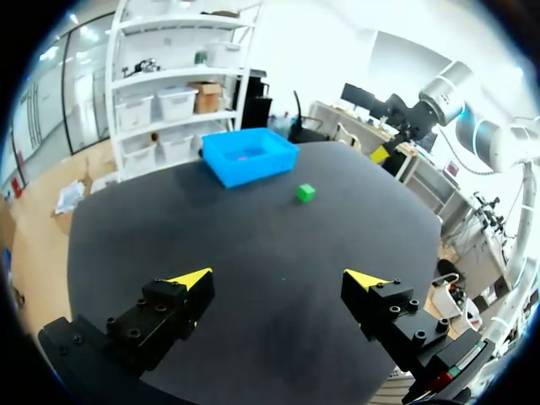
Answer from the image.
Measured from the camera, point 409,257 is 36.9 cm away.
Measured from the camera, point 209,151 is 41.3 cm away.
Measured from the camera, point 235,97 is 162.5 cm away.
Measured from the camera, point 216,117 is 132.4 cm away.
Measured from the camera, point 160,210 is 31.1 cm away.
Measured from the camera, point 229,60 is 104.3 cm away.
